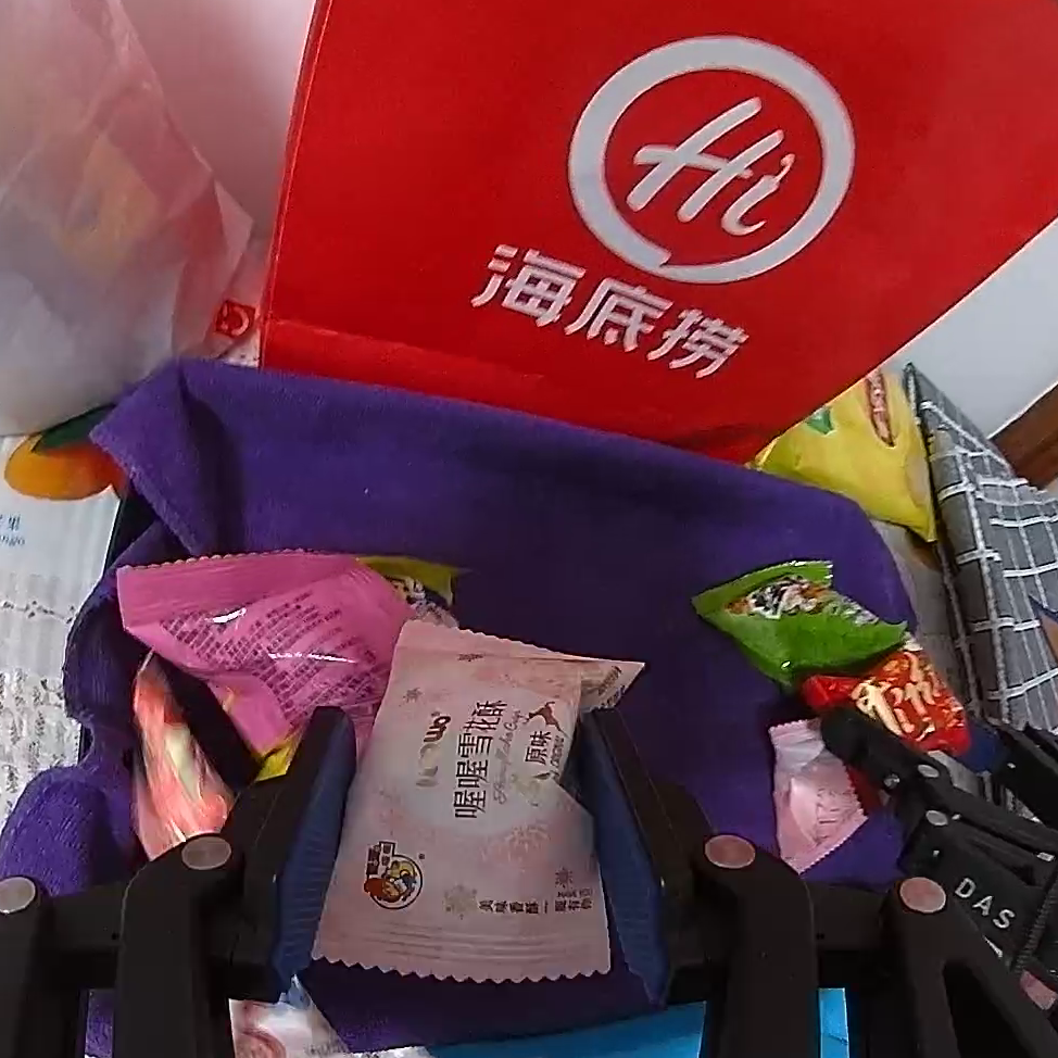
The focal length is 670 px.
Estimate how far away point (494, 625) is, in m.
0.241
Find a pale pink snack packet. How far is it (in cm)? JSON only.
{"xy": [478, 813], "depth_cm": 10.6}
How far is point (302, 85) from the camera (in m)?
0.132
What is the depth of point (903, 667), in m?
0.206
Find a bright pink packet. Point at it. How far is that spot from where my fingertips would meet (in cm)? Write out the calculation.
Where the fingertips would meet: at (463, 729), depth: about 13.1 cm
Bright pink packet: at (261, 628), depth: about 15.4 cm
Ahead = object depth - fingertip depth = 15.4 - 13.1 = 2.3 cm
Right of the fingertips: about -4.8 cm
Down from the fingertips: about -1.7 cm
Distance = sqrt(ahead^2 + right^2 + down^2) = sqrt(2.3^2 + (-4.8)^2 + (-1.7)^2) = 5.6 cm
